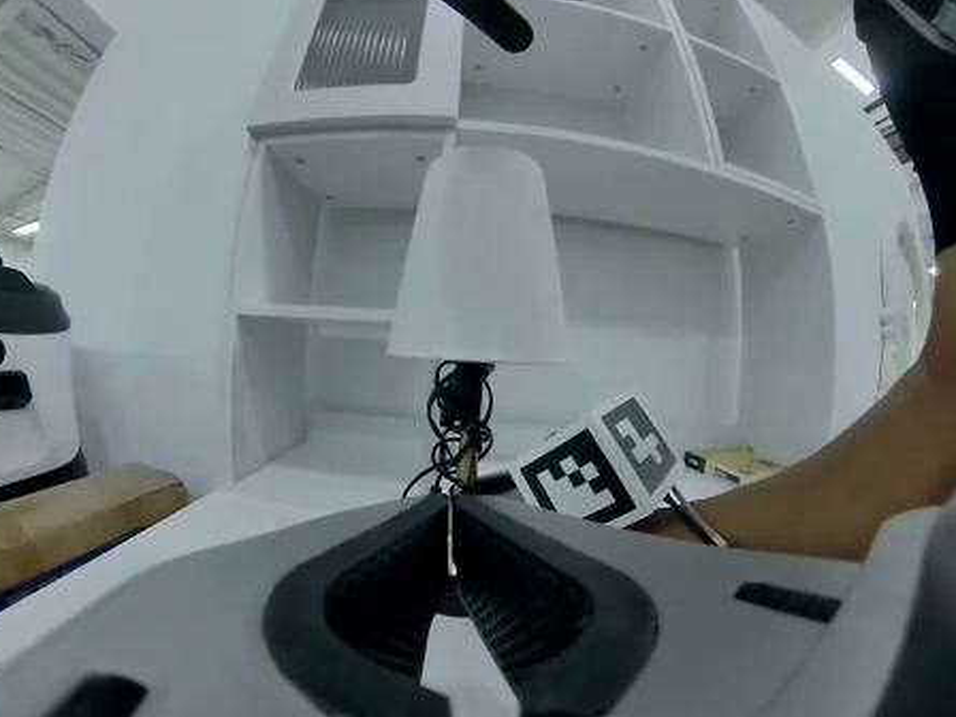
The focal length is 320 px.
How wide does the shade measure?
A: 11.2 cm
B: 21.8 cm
A
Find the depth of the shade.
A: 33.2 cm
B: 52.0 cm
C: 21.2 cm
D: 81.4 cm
C
